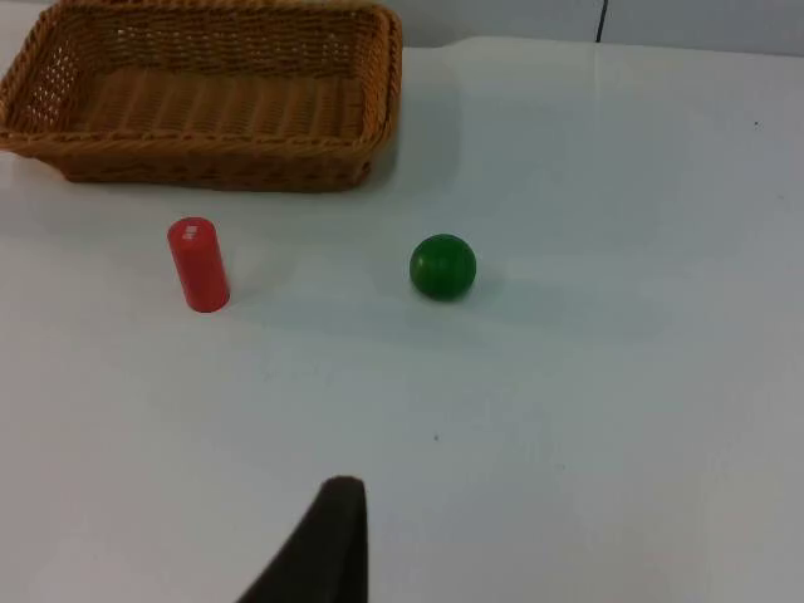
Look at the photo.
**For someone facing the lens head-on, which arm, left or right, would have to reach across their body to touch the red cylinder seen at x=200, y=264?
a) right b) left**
b)

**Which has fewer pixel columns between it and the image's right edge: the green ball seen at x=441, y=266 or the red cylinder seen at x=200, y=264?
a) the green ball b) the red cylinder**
a)

